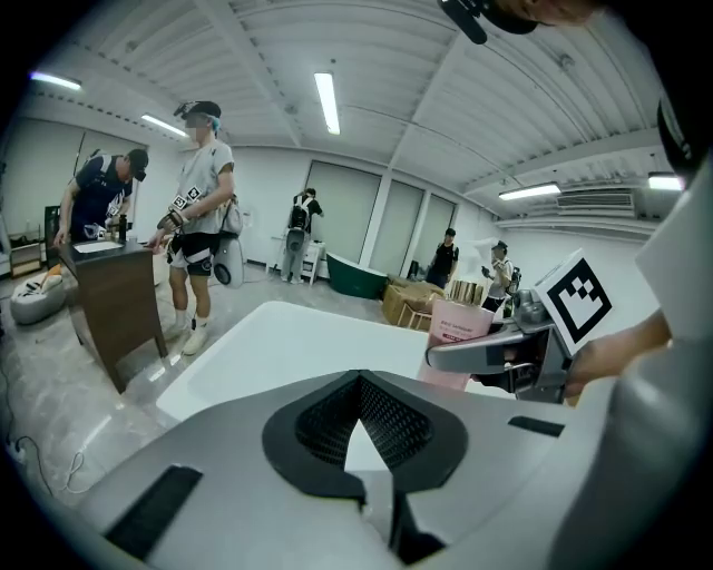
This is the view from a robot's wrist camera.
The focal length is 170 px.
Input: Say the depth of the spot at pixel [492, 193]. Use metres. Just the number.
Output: 2.754
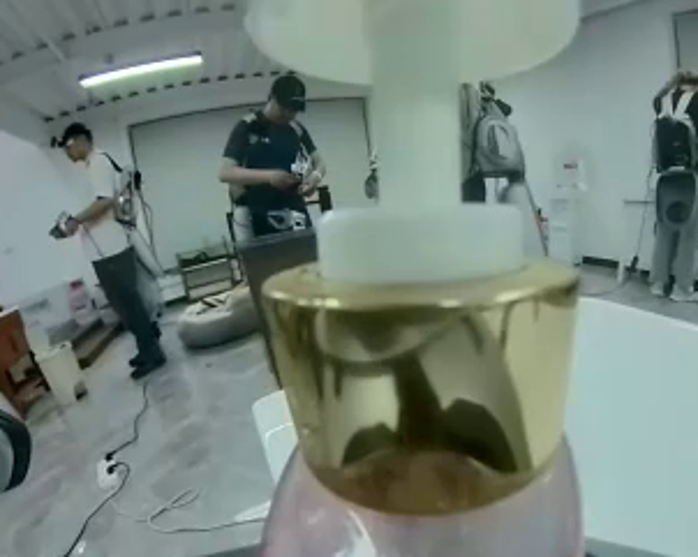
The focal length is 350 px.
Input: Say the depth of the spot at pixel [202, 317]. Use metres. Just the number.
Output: 2.852
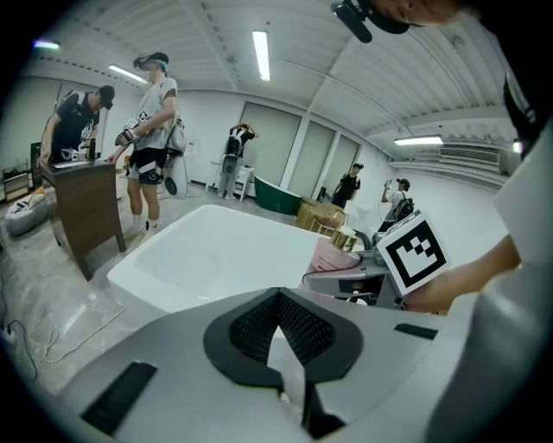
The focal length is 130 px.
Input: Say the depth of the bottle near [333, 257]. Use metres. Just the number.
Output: 0.182
